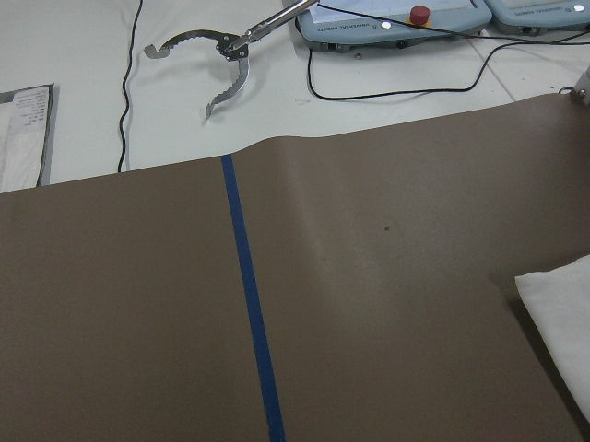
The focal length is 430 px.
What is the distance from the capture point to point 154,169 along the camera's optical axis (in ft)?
1.314

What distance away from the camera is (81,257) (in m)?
0.350

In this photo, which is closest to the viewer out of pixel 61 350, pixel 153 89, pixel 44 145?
pixel 61 350

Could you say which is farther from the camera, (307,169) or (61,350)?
(307,169)

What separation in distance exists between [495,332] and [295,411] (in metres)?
0.154

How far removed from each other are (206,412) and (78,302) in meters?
0.133

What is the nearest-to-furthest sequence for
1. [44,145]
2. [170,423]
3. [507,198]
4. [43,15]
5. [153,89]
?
[170,423] → [507,198] → [44,145] → [153,89] → [43,15]

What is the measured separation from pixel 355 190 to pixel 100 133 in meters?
0.381

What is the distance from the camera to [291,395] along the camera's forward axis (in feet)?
0.945

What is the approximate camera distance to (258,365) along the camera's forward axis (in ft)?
0.982

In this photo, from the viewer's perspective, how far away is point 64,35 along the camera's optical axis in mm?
700

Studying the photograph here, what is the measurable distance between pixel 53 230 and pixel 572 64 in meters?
0.727

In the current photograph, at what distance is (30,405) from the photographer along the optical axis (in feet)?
0.941

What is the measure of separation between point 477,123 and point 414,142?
70 millimetres

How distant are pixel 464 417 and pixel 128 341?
237 millimetres

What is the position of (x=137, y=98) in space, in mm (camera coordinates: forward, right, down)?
(615, -226, -180)

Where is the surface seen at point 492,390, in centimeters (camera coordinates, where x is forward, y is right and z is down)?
(28.8, 13.3, 11.3)

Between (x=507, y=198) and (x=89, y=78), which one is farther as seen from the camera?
(x=89, y=78)

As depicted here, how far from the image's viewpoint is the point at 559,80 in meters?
0.626

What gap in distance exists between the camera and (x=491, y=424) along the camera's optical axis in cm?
27.6

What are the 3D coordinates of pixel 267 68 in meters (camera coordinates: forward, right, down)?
(0.647, -0.042, -0.234)

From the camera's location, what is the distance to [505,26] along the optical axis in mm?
669
